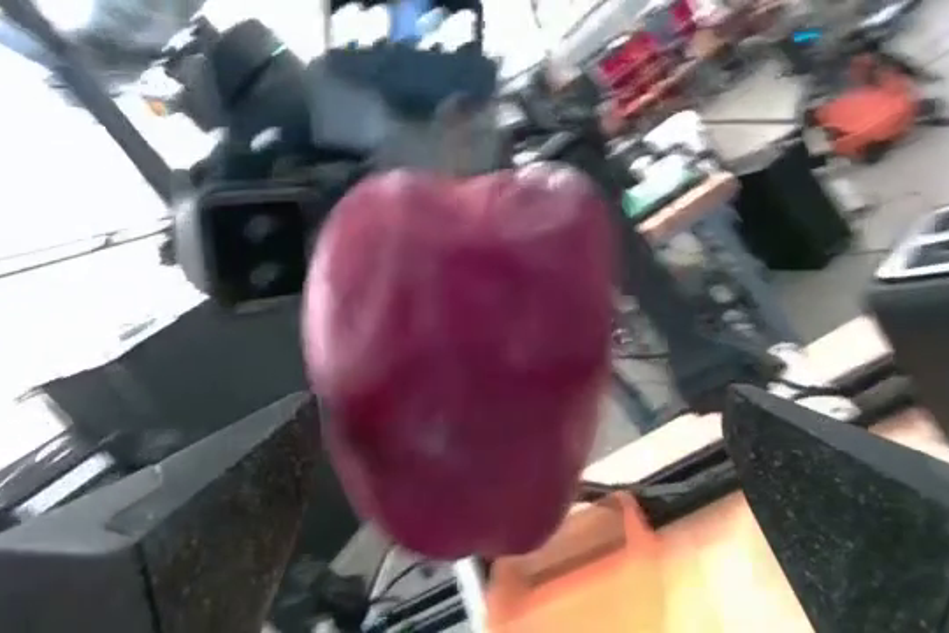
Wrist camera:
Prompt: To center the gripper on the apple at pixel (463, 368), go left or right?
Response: left

